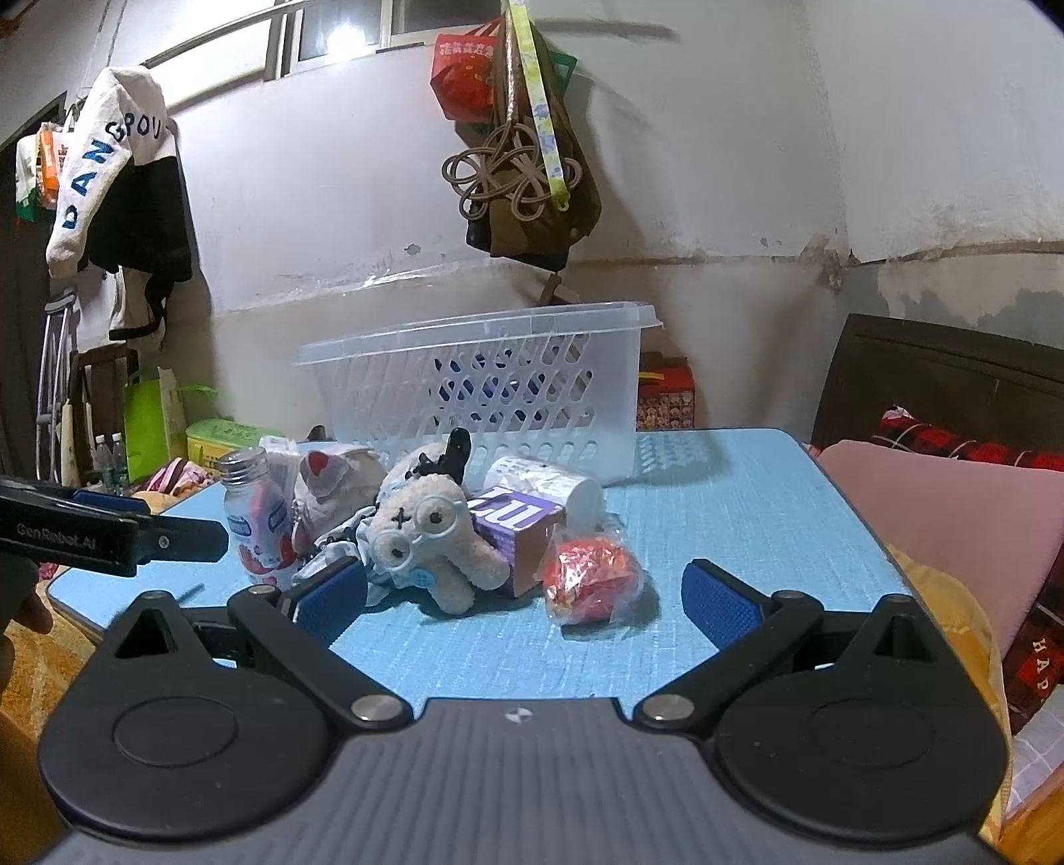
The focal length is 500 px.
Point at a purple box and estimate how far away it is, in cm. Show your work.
Location: (515, 525)
Endpoints: (495, 547), (564, 511)
Size in pixels = sqrt((564 - 495)^2 + (547 - 511)^2) = 78 px
Actual size: about 3.8 cm
Distance from the camera = focal length * actual size / size in pixels = 500 * 3.8 / 78 = 24.4 cm
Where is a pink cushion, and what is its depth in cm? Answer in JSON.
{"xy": [943, 512], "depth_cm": 52.4}
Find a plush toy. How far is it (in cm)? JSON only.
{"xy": [433, 532], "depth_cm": 20.5}
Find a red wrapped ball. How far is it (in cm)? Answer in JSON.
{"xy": [591, 579], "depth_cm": 19.6}
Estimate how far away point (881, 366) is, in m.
0.937
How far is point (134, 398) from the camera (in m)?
0.980
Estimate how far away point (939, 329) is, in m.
0.747
